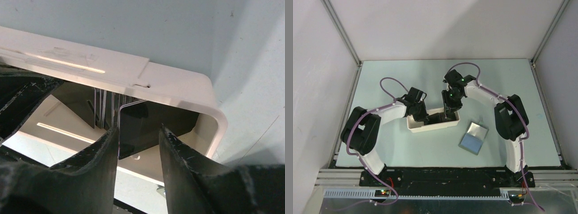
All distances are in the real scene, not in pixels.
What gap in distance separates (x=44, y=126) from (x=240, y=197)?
0.216m

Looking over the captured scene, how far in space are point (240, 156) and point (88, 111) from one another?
0.565ft

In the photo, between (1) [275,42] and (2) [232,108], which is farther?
(2) [232,108]

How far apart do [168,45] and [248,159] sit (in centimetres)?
15.1

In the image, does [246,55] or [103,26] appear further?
[103,26]

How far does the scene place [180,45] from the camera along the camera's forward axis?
6.39 inches

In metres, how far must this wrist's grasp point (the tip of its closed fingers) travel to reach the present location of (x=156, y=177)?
0.057

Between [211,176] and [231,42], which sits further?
[231,42]

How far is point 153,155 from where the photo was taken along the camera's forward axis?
0.191m

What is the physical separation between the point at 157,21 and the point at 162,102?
7.5cm

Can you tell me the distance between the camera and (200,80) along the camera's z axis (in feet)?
0.506

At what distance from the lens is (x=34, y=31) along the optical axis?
7.78 inches

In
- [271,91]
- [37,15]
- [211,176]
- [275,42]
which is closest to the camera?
[211,176]

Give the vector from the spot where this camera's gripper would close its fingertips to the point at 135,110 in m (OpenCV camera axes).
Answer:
(-0.003, -0.015, 0.013)

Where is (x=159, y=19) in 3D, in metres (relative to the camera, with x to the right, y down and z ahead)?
(0.014, -0.071, 0.155)

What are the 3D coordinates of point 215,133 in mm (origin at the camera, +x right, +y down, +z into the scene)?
(48, 17, 127)

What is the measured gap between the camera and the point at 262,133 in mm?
186

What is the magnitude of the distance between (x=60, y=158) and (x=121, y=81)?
0.264 metres

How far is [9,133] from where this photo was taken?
0.162 metres

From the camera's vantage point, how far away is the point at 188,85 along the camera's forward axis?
14.3cm

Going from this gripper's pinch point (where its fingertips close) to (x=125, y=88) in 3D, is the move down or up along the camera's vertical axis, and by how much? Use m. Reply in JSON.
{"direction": "up", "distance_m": 0.030}

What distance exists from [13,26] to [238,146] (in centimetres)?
27.3

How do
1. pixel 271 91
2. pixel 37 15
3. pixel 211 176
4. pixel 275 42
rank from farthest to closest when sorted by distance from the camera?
pixel 37 15, pixel 271 91, pixel 275 42, pixel 211 176

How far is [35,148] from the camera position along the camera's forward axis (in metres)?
0.342

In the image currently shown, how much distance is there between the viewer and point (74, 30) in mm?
184

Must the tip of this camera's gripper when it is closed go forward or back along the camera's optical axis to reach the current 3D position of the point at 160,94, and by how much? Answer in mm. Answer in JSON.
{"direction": "back", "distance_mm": 26}

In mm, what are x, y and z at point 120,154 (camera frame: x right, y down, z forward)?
(-21, 45, 184)
